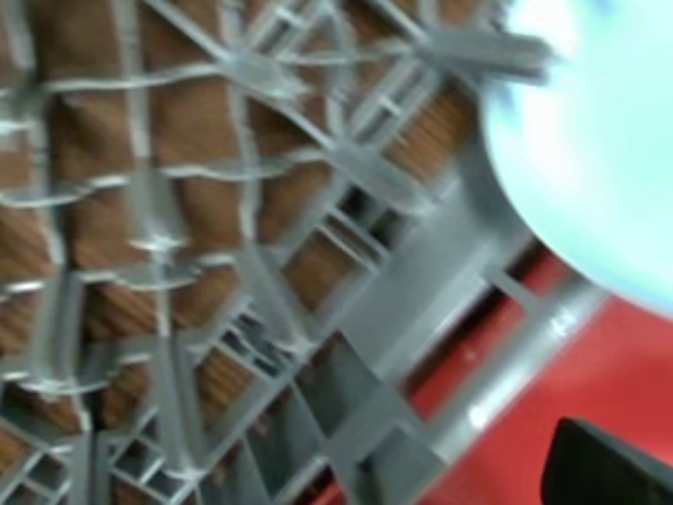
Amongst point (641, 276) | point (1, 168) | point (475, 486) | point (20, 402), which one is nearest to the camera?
point (641, 276)

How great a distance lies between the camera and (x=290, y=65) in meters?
0.26

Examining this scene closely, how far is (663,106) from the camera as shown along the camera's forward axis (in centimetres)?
24.5

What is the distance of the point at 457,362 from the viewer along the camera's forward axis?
26.6 centimetres

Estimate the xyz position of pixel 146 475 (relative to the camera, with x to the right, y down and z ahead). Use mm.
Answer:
(-80, 94, 299)

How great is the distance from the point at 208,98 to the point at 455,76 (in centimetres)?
9.7

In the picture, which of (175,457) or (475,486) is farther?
(475,486)

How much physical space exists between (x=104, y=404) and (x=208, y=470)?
5.4cm

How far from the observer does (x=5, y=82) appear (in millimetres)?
237

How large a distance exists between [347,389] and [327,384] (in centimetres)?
1.3

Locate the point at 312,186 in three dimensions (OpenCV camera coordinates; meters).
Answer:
(-0.011, -0.026, 0.283)

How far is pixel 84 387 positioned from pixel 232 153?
0.10 metres

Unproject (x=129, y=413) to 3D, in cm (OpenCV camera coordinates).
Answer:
(-8.6, 6.7, 29.0)

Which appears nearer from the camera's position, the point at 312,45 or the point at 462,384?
the point at 462,384

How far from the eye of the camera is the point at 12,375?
0.27m

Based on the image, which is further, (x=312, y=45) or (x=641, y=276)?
(x=312, y=45)

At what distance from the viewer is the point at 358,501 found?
23.8 cm

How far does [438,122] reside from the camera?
11.61 inches

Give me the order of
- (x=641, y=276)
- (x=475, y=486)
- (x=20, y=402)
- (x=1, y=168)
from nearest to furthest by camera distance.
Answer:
(x=641, y=276), (x=1, y=168), (x=20, y=402), (x=475, y=486)

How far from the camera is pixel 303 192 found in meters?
0.28

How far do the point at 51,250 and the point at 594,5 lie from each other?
0.21 metres

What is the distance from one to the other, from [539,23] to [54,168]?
182 mm

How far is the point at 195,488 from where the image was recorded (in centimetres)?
30.5
